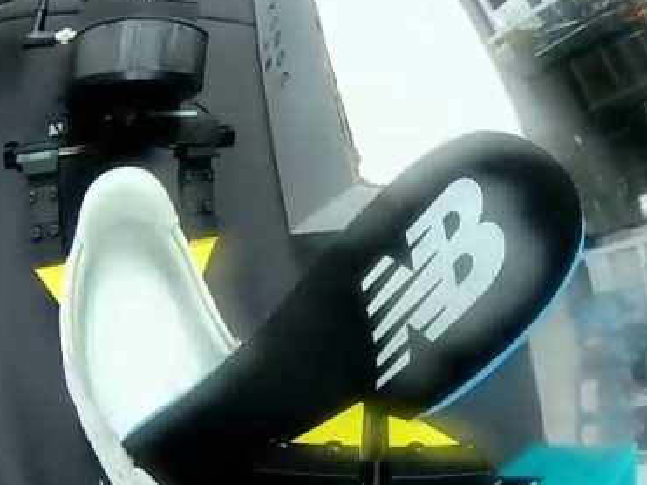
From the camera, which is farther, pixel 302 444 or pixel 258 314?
pixel 258 314

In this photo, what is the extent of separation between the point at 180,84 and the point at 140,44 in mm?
28

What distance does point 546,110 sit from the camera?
2865 mm

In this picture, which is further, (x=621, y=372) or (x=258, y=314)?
(x=621, y=372)

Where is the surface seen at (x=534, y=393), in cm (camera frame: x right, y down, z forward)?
(29.0, 21.0, 42.0)

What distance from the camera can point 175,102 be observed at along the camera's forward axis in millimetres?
169

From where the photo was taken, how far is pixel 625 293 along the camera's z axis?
1818 mm

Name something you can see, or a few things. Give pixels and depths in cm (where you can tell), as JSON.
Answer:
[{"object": "shoe", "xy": [140, 320]}, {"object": "insole", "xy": [393, 283], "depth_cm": 10.2}]

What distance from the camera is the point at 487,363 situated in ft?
0.27

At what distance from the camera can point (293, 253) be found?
1.016 feet

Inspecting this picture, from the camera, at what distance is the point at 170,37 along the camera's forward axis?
0.429 feet

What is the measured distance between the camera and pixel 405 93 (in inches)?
11.50

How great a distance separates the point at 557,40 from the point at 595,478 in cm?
335.1

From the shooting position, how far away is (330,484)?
70mm

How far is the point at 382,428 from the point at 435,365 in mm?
25

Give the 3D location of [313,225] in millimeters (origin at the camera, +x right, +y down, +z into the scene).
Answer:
(-9, -14, 308)

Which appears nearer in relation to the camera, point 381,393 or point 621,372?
point 381,393

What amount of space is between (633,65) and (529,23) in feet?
7.63
